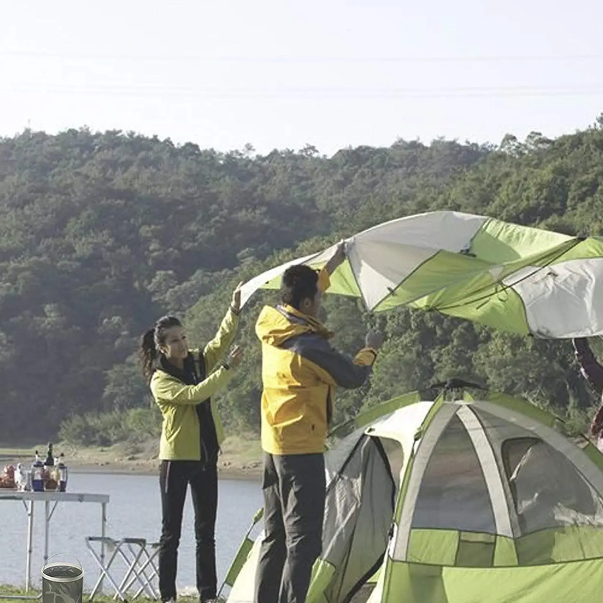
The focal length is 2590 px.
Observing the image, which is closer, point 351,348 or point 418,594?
point 418,594

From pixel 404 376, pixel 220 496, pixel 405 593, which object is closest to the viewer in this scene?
pixel 405 593

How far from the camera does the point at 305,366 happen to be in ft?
35.1

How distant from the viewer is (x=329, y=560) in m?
12.5

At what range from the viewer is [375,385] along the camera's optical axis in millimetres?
72609

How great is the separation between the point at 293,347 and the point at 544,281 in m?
2.88

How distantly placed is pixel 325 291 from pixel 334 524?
157cm

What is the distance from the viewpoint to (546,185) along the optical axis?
7143cm

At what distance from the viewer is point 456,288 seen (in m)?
12.9

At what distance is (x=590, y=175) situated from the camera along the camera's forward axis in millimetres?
72089

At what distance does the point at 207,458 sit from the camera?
1323 centimetres

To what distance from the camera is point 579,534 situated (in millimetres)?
12145

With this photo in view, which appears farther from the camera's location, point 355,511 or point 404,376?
point 404,376

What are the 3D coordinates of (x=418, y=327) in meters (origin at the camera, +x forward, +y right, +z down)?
(70.38, 3.19, 0.70)

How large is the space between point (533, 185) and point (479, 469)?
59483mm

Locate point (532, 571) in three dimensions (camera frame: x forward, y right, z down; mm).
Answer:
(11574, 1034, 1209)

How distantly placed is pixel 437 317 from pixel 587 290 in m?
56.1

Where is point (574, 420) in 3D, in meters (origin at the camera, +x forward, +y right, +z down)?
(56.79, 6.00, 2.61)

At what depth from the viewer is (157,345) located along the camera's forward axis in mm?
13336

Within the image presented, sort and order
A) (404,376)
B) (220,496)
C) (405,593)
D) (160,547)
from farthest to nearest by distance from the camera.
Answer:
(404,376)
(220,496)
(160,547)
(405,593)

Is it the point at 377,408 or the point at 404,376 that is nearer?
the point at 377,408

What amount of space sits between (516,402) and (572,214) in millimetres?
55868

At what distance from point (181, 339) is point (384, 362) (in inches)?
2286
